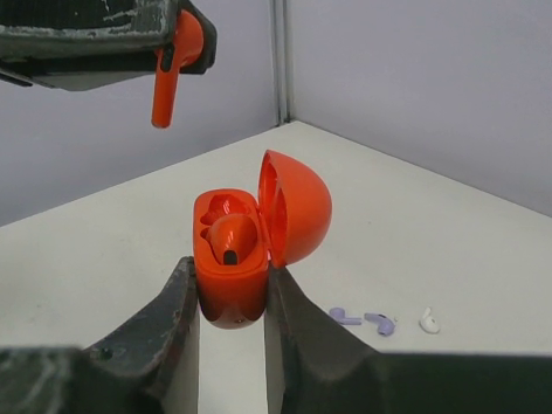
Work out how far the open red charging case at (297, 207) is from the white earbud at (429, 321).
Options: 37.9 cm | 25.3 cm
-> 37.9 cm
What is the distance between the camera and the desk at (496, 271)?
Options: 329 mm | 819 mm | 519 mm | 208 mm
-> 519 mm
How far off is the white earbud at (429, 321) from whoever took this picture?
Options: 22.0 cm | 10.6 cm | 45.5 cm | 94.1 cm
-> 45.5 cm
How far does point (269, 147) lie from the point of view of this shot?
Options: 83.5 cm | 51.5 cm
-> 83.5 cm
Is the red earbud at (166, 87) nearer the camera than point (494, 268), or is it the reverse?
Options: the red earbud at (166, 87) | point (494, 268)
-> the red earbud at (166, 87)
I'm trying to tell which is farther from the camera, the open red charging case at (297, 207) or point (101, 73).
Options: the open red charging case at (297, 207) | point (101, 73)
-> point (101, 73)
